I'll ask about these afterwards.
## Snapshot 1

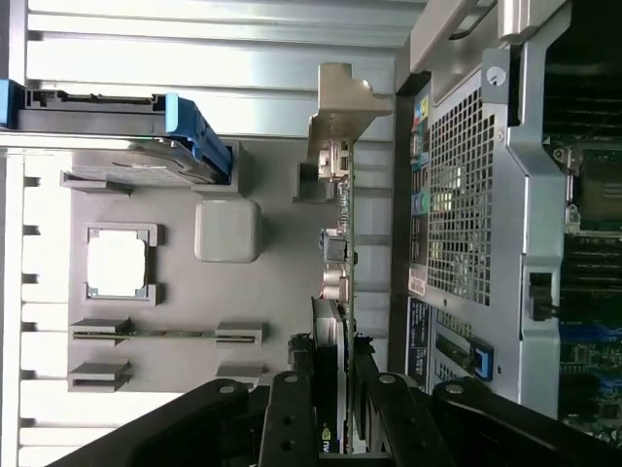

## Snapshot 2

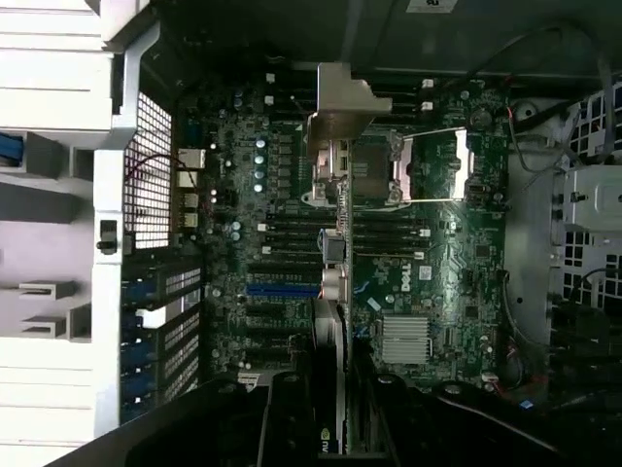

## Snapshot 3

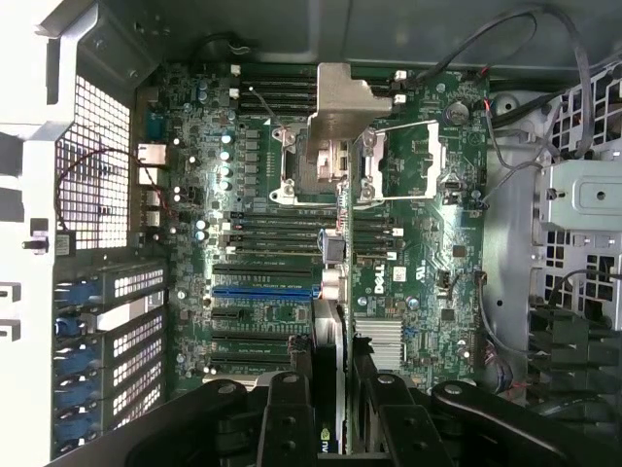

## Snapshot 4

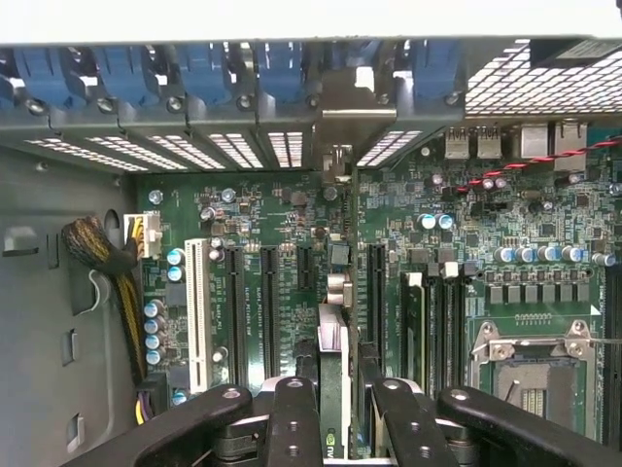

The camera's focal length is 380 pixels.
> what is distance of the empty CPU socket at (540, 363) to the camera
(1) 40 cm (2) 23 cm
2
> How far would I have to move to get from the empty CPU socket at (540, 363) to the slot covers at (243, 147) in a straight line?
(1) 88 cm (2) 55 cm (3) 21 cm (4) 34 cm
3
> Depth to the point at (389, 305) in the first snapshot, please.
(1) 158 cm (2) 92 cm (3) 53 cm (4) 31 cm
4
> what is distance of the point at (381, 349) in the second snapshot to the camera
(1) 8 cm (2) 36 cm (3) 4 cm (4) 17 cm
2
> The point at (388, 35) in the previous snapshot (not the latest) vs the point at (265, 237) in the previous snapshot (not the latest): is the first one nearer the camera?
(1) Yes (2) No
1
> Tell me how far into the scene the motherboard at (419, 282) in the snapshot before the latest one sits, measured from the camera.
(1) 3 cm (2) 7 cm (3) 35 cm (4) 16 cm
3
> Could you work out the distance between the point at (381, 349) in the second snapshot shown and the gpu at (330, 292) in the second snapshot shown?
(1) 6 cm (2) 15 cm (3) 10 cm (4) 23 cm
4
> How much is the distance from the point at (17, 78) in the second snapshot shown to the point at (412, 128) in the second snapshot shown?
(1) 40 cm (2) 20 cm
1
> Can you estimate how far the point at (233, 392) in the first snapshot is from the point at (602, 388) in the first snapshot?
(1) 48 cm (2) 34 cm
2
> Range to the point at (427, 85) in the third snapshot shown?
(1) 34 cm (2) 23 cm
1
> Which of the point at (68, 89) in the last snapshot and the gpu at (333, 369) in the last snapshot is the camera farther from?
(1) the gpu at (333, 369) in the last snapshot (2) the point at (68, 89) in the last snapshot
1
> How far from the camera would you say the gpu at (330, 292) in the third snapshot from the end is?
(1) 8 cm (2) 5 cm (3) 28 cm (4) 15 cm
4
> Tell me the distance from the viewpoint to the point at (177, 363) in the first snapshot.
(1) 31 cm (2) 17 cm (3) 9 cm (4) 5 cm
1
